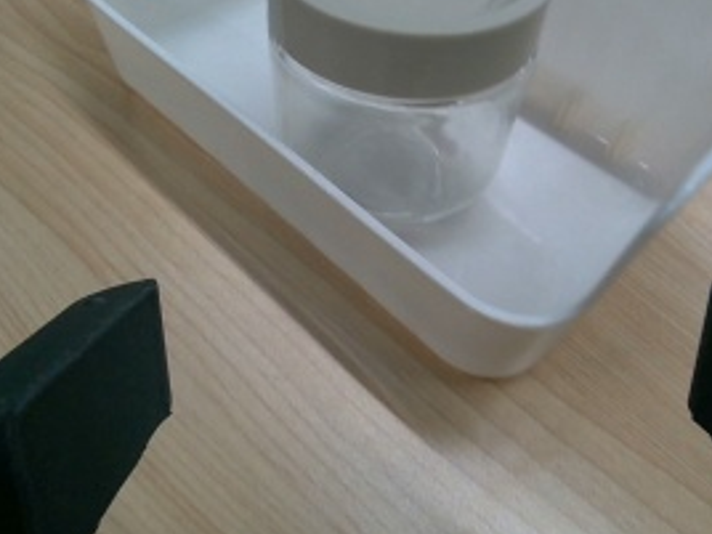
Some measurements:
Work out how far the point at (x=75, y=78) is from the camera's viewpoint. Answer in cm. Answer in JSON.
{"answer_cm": 26.0}
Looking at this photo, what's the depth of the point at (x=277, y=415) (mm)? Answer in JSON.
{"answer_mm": 175}
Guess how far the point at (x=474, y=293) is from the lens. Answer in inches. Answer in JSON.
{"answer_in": 7.9}
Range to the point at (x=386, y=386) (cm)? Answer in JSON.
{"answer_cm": 18.1}
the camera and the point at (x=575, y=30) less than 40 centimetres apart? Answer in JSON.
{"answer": true}
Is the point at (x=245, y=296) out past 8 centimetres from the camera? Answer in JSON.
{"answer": true}
